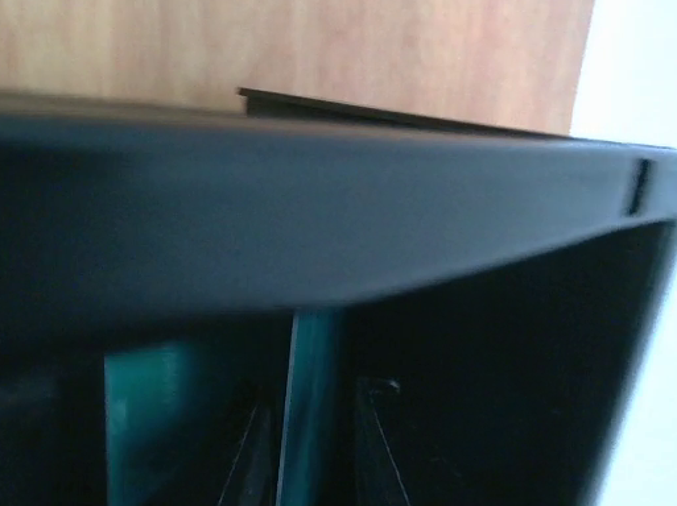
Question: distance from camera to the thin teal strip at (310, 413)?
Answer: 11.3 cm

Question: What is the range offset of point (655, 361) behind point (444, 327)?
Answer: 16.0 cm

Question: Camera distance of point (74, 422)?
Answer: 10.1 cm

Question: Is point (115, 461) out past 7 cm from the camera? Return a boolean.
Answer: True

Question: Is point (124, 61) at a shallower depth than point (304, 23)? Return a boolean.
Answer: True

